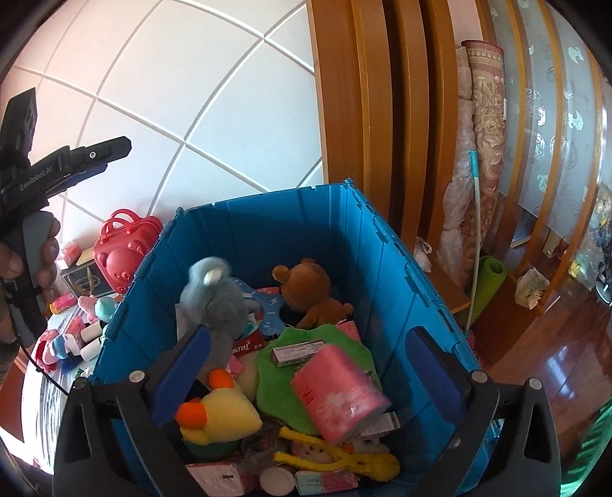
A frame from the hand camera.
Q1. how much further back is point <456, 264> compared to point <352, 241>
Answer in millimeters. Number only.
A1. 504

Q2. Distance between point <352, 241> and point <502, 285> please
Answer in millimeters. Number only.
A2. 1035

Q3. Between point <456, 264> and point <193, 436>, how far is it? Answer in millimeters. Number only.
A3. 1195

